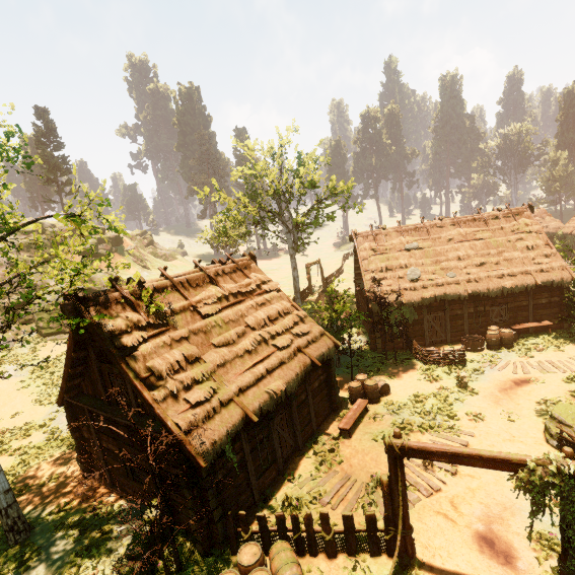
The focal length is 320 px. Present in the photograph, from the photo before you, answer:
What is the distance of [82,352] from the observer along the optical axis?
457 inches

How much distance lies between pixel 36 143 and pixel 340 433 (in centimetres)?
5766

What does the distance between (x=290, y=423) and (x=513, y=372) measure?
1211 centimetres

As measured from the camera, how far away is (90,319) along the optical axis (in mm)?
10094

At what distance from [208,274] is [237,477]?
7.82 m

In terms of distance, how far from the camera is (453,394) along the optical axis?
50.4 feet

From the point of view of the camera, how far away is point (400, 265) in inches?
859

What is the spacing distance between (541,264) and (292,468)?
19.6 m

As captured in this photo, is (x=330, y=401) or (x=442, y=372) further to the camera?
(x=442, y=372)

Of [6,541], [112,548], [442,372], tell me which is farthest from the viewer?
[442,372]

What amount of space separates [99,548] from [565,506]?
12839mm

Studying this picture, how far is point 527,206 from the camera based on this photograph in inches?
896

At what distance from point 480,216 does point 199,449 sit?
23.4m

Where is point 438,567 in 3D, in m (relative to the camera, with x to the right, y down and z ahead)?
(3.88, 7.20, 8.01)

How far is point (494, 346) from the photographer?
18927 millimetres

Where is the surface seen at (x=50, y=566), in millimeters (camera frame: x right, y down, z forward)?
(-7329, 8639, 9967)

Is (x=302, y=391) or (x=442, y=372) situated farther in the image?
(x=442, y=372)

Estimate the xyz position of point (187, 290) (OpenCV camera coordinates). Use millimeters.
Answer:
(-3992, 148, 13053)

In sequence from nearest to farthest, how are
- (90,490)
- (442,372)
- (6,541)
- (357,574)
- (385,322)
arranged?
(357,574), (6,541), (90,490), (442,372), (385,322)

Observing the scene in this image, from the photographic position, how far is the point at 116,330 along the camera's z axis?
1018 centimetres

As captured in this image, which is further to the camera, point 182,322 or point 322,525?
point 182,322

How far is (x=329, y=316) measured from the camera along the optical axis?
19.2 m

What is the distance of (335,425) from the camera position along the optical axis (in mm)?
14474
